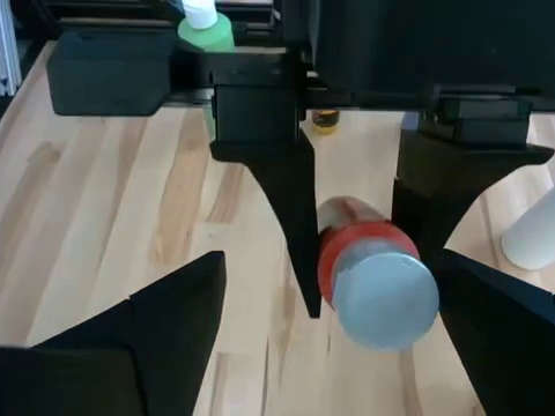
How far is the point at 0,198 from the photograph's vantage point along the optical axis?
43.6 centimetres

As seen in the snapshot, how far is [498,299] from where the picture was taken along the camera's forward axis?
0.244 feet

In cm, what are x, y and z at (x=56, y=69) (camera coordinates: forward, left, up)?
(9.7, 5.5, 3.4)

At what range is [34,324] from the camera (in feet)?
1.198

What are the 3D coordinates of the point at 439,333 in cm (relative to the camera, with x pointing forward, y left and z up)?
(33.6, -15.0, -11.5)

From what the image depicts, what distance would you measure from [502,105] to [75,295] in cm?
39.1

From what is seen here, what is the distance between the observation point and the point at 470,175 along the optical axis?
112mm

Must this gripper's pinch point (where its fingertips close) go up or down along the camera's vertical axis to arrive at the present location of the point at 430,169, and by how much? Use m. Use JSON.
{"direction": "up", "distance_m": 0.031}

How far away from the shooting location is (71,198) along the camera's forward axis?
43.1cm

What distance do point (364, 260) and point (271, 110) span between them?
0.049 meters

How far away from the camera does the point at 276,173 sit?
112 mm

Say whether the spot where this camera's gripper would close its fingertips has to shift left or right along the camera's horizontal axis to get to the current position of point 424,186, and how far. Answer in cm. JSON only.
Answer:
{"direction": "right", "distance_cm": 3.4}

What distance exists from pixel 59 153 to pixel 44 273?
152mm

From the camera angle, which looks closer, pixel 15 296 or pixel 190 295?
pixel 190 295

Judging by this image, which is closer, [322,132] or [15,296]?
[15,296]

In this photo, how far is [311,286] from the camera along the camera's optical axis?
0.137 m

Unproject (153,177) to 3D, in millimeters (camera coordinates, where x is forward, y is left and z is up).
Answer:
(439, 140, 35)

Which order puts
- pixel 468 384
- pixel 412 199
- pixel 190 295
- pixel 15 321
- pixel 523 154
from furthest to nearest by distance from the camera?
pixel 15 321 → pixel 468 384 → pixel 412 199 → pixel 523 154 → pixel 190 295

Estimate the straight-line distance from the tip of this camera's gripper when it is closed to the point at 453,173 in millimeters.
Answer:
47

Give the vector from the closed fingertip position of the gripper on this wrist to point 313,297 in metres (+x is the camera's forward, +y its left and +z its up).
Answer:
(0.031, 0.004, -0.016)

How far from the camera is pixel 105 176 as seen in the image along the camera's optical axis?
0.443 meters

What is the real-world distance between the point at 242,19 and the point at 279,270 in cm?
38.4

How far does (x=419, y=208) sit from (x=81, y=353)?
11.4 cm

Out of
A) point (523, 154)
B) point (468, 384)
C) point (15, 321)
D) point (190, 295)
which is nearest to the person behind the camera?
point (190, 295)

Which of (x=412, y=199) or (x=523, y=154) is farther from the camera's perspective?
(x=412, y=199)

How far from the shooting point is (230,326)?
0.352 metres

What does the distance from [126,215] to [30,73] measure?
0.287 metres
